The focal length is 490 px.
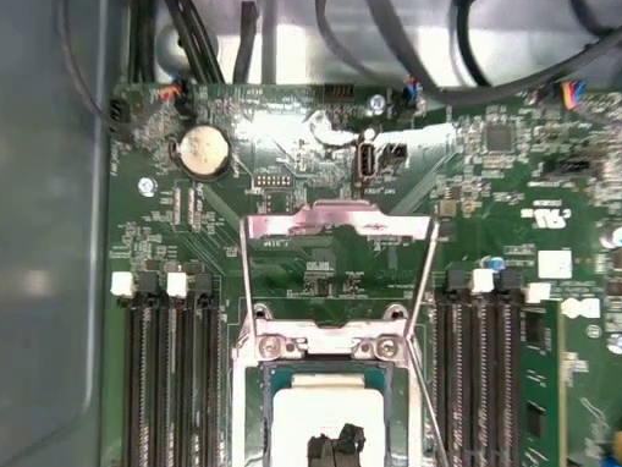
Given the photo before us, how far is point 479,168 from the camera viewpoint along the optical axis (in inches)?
8.17

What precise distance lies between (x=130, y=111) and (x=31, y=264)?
0.083 m

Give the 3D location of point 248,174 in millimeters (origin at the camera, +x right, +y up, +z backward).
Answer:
(-26, 25, -204)

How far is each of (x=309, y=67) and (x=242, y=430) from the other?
16.1cm

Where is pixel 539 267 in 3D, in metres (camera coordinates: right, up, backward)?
(0.096, -0.014, -0.204)

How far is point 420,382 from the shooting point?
195 millimetres

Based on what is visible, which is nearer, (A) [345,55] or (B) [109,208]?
(B) [109,208]

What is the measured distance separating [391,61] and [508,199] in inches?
3.22

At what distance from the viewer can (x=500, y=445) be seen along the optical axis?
191 millimetres

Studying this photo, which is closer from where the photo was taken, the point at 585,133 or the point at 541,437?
the point at 541,437

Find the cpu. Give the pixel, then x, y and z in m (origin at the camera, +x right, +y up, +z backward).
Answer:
(309,415), at (-0.001, -0.071, -0.186)

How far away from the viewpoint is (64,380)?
0.166 metres

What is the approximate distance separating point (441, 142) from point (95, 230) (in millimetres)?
148

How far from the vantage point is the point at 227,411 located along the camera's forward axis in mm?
192

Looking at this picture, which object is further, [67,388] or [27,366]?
[67,388]

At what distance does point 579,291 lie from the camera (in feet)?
0.666

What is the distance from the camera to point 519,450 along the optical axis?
189 millimetres

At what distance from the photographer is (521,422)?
189 mm
